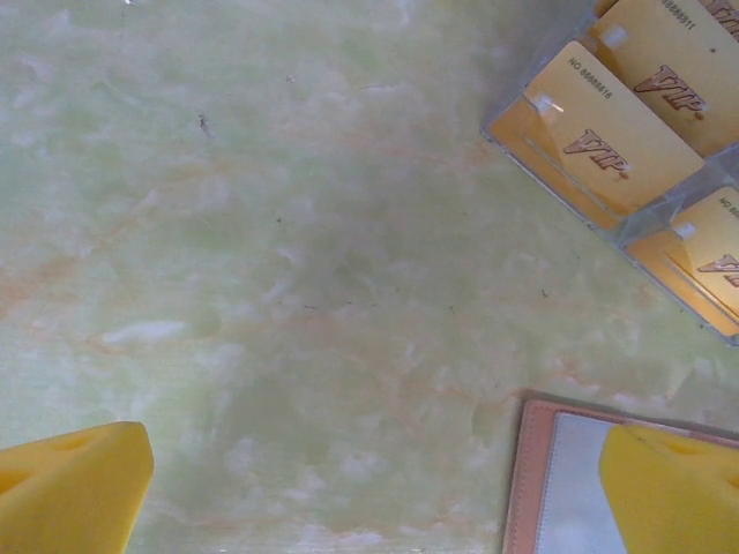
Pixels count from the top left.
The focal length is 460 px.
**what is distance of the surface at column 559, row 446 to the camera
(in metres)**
I'd estimate 0.222 m.

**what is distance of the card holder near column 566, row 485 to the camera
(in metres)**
I'd estimate 0.223 m.

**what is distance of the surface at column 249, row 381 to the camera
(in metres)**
I'd estimate 0.187 m.

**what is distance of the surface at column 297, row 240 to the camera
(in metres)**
I'd estimate 0.199 m.

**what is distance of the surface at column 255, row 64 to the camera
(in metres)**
I'd estimate 0.204 m.

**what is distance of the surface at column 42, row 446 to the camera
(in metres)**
I'd estimate 0.078 m.

